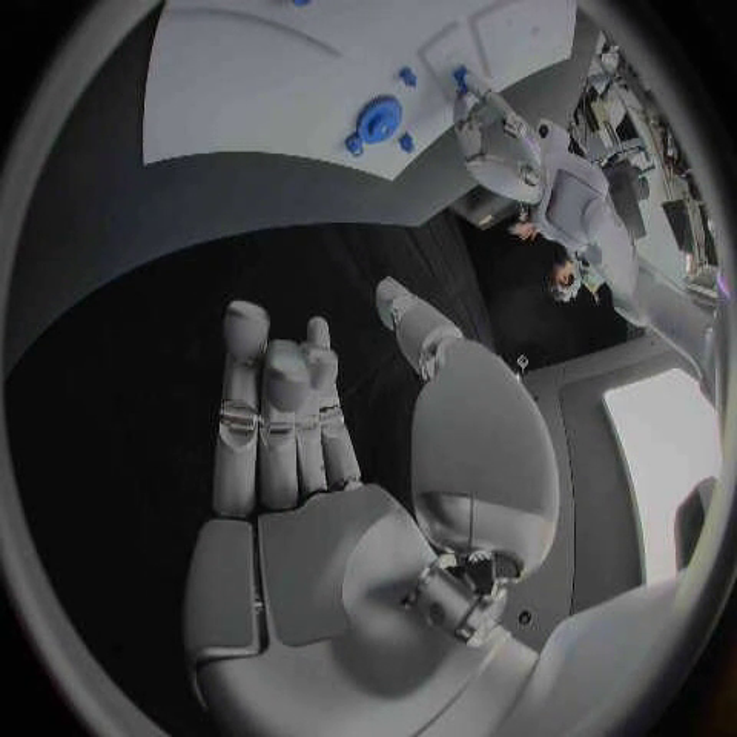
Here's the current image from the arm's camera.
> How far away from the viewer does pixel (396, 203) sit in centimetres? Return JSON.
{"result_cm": 48.2}
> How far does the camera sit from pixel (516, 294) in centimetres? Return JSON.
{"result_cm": 255.9}
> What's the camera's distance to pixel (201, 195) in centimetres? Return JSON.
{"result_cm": 15.6}
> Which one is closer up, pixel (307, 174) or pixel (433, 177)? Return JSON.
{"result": "pixel (307, 174)"}
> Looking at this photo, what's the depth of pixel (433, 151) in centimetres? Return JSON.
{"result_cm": 30.8}
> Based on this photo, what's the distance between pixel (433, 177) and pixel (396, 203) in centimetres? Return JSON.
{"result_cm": 11.3}
